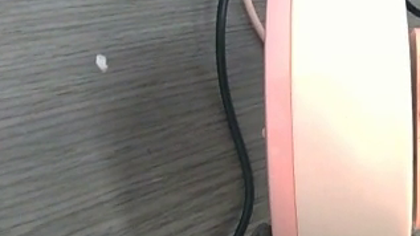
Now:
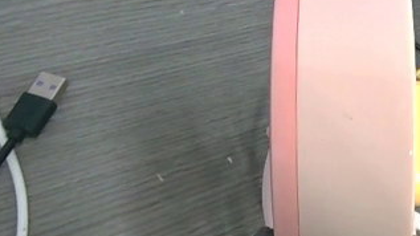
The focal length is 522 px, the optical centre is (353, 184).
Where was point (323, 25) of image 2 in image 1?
moved
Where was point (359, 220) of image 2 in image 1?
moved
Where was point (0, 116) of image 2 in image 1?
out of view
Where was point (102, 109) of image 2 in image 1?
out of view
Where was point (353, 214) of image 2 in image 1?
moved
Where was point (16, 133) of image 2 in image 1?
out of view
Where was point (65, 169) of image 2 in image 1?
out of view
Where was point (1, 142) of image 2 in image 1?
out of view
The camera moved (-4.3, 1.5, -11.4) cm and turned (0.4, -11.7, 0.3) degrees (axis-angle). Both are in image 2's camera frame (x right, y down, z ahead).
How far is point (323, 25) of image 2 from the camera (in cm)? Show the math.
Same point in image 1: it moved, so can't triangulate
Estimated depth ≈ 9.9 cm
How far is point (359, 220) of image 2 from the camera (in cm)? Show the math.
Same point in image 1: it moved, so can't triangulate
Estimated depth ≈ 10.3 cm
